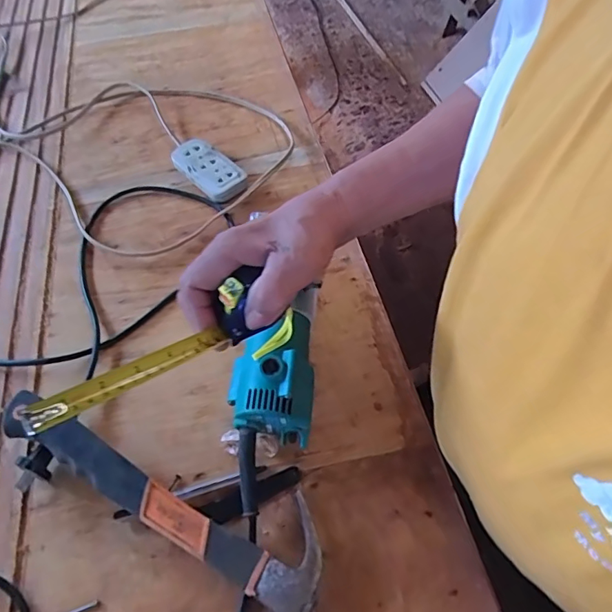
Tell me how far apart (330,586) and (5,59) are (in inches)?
38.41

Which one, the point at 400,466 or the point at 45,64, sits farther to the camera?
the point at 45,64

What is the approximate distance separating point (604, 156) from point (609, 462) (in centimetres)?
12.5

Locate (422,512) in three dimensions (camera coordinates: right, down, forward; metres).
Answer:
(0.101, 0.180, 0.453)

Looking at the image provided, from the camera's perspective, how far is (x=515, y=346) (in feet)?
0.83

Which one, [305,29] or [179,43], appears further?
[305,29]

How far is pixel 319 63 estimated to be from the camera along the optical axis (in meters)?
2.15

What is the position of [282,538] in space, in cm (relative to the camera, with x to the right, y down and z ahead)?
(-2.2, 20.0, 43.8)

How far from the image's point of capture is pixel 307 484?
0.46 m

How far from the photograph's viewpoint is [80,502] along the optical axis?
447mm

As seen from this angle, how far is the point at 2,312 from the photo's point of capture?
54.9 centimetres

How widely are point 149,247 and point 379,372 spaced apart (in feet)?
1.05

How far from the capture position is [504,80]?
0.878ft

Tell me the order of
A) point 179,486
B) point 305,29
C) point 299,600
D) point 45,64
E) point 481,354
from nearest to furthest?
point 481,354, point 299,600, point 179,486, point 45,64, point 305,29

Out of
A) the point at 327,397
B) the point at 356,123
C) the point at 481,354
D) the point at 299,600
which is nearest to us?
the point at 481,354

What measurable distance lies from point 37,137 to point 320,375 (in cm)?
56.2

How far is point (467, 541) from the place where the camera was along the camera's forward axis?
441 millimetres

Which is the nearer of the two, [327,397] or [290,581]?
[290,581]

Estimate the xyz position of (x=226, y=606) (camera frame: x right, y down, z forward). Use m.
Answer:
(-0.066, 0.243, 0.412)

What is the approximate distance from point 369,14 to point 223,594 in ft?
9.02

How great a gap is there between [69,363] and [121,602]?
0.762ft

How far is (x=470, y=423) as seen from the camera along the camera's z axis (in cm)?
32.1

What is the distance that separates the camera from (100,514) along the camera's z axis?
0.44 m
